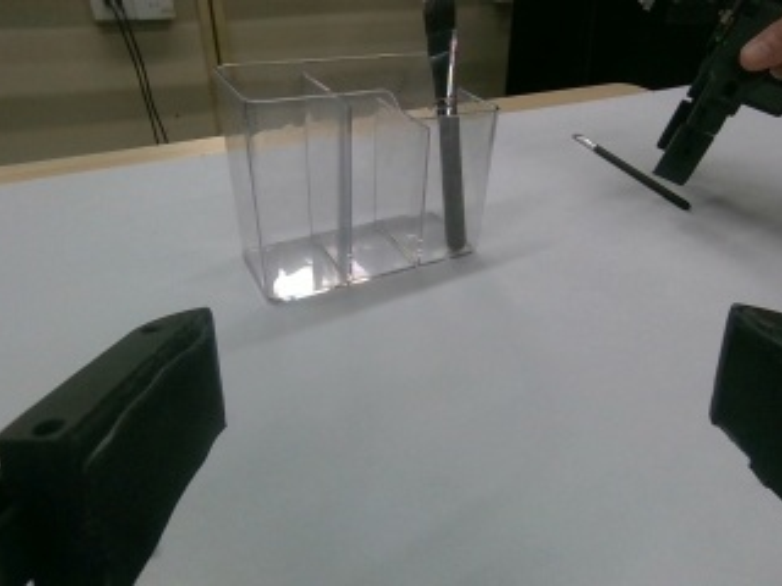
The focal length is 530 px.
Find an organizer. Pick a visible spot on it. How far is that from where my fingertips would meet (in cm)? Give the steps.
Where the fingertips would meet: at (459, 328), depth ≈ 11.4 cm
Organizer: at (331, 120), depth ≈ 22.4 cm
Forward = object depth - fingertip depth = 22.4 - 11.4 = 11.0 cm
Right of the fingertips ≈ -4.5 cm
Down from the fingertips ≈ -8.0 cm
Straight-line distance = √(forward² + right² + down²) = √(11.0² + (-4.5)² + (-8.0)²) = 14.3 cm
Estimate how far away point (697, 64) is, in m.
1.190
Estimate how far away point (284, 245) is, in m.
0.250
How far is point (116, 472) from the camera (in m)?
0.062
